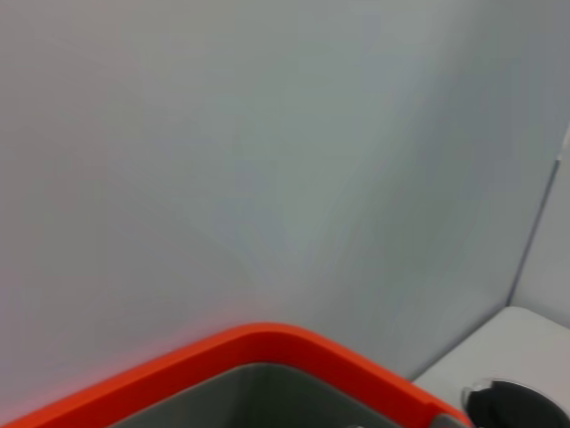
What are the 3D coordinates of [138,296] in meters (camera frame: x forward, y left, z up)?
(0.310, 0.074, -0.042)

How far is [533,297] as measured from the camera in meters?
0.842

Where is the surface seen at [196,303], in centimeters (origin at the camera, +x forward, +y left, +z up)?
(34.5, 5.0, -5.1)

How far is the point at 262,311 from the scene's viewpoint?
397 mm

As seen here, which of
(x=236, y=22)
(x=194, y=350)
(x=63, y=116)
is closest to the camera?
(x=63, y=116)

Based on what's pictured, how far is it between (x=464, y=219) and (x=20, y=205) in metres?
0.464

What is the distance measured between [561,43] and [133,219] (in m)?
0.525

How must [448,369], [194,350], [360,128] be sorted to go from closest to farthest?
[194,350]
[360,128]
[448,369]

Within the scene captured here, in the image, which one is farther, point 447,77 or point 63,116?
point 447,77

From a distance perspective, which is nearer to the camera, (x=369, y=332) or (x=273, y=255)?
(x=273, y=255)

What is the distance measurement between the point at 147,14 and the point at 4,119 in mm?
73

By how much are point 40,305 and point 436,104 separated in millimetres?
330

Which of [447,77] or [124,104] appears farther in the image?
[447,77]

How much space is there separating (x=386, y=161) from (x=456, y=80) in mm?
99

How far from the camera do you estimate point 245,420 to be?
0.394 meters

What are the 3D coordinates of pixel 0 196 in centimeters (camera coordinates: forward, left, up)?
(23.7, 11.0, 0.7)

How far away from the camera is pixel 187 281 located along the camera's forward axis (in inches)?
13.11

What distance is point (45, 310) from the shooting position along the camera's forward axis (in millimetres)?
271

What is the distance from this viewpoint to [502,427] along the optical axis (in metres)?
0.440

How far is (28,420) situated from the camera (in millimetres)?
283

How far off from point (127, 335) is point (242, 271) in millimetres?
80

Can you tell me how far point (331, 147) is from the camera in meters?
0.389

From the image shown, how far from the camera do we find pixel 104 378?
31.4cm
